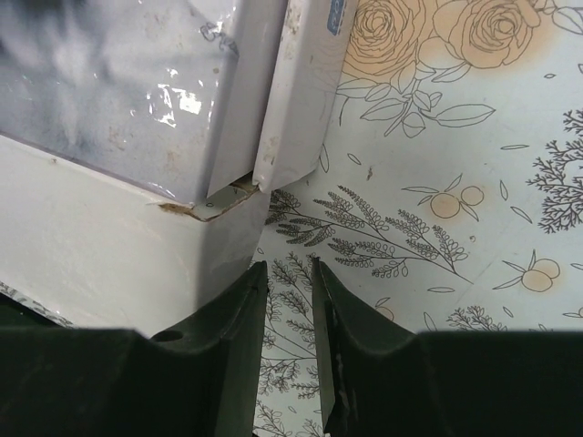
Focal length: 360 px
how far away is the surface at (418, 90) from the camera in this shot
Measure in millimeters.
141 mm.
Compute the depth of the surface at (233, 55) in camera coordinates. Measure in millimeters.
85 mm.
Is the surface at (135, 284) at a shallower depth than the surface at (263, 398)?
Yes.
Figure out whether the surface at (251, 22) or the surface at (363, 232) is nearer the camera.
The surface at (251, 22).
